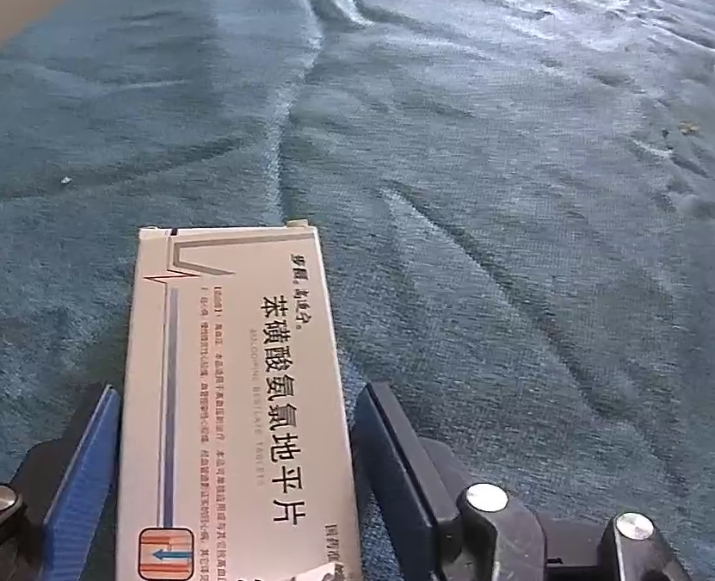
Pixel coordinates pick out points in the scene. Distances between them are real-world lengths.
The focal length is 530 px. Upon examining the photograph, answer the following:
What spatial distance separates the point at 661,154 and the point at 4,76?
32.5cm

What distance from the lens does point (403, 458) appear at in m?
0.094

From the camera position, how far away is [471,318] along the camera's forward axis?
0.144 metres

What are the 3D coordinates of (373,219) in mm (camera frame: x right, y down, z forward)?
(5, -22, 164)

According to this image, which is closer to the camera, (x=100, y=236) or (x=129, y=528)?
(x=129, y=528)

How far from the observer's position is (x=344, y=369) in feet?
0.440

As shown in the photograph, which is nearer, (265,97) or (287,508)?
(287,508)

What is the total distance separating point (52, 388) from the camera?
0.410ft

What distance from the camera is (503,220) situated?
166 mm

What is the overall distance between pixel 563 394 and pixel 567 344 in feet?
0.050

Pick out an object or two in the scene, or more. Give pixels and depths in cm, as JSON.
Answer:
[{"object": "white medicine box", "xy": [237, 439], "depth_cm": 10.6}, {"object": "blue cloth", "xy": [503, 146], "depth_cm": 18.7}]

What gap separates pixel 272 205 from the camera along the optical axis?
0.167 meters

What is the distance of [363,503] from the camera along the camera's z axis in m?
0.114

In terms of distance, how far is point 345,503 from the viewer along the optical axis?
0.331ft

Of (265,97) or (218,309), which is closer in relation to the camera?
(218,309)

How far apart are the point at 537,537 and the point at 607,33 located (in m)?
0.275

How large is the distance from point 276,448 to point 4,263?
11.8 centimetres

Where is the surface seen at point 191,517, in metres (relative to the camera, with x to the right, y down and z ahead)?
(-0.031, 0.046, 0.095)
